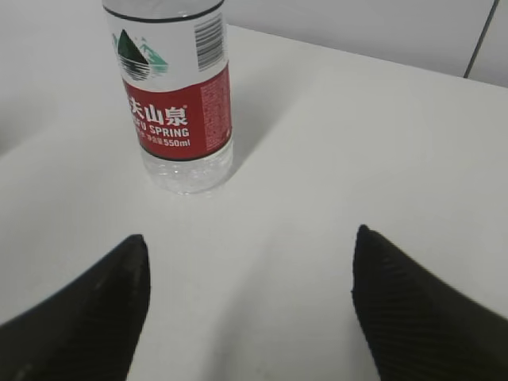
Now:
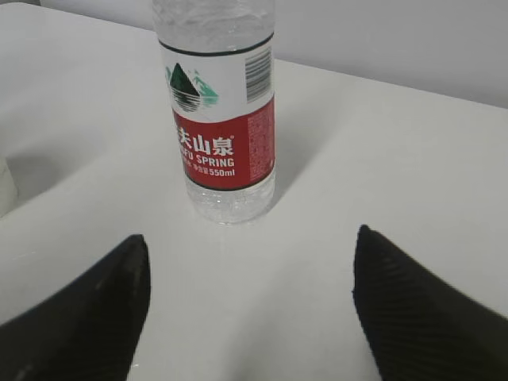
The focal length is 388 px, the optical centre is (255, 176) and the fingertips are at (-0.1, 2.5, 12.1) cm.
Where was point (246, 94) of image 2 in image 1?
[198, 63]
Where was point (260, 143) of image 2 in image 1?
[215, 112]
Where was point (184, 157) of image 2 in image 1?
[137, 127]
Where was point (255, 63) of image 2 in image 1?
[205, 30]
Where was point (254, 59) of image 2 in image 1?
[204, 26]
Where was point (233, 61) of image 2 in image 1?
[182, 28]
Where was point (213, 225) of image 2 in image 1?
[171, 195]
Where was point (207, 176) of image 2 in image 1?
[162, 147]
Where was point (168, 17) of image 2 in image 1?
out of view
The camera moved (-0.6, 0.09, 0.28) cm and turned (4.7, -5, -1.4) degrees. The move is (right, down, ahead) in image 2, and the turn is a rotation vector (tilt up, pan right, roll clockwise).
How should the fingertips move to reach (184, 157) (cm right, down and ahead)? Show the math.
Same point in image 1: (137, 127)
Lens distortion: small
Without the rotation = (137, 127) rotated by (-4.7, 5, 1.4) degrees = (175, 157)
Shift in x = 175 - 184 = -9 px, too small to triangulate
Depth: about 25.8 cm
Right of the camera = (x - centre x) * depth / focal length = (184 - 255) * 25.8 / 388 = -4.7 cm
Down from the camera = (y - centre y) * depth / focal length = (157 - 176) * 25.8 / 388 = -1.3 cm
Offset = (right, down, depth) - fingertips = (-4.7, -1.3, 25.8) - (-0.1, 2.5, 12.1) = (-4.6, -3.8, 13.7) cm
If I closed now, would that point be between the fingertips? no
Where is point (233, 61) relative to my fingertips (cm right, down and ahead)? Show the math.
Same point in image 1: (182, 28)
Lens distortion: small, but the shift is too small to rely on once the turn is undone
Depth: about 20.3 cm
Right of the camera = (x - centre x) * depth / focal length = (233 - 255) * 20.3 / 388 = -1.2 cm
Down from the camera = (y - centre y) * depth / focal length = (61 - 176) * 20.3 / 388 = -6.0 cm
Offset = (right, down, depth) - fingertips = (-1.2, -6.0, 20.3) - (-0.1, 2.5, 12.1) = (-1.1, -8.5, 8.2) cm
If I closed now, would that point be between the fingertips? no
